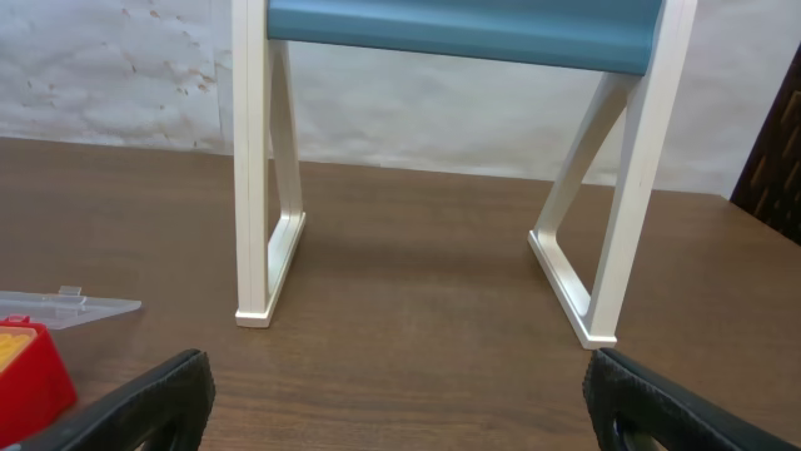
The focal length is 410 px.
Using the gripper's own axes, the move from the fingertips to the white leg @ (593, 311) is 15.8 cm right, 14.7 cm down and 19.6 cm forward.
